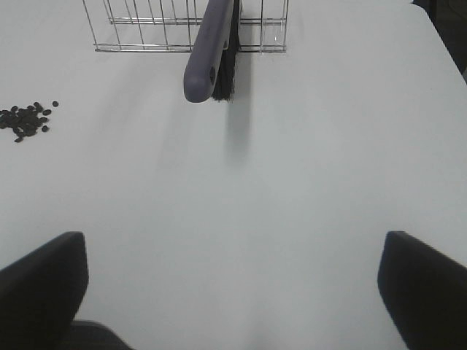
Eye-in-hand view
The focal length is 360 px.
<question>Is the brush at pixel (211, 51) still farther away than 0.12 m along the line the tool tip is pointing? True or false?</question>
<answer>true</answer>
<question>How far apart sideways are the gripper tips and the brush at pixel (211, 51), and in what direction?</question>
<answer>Close to 0.016 m to the left.</answer>
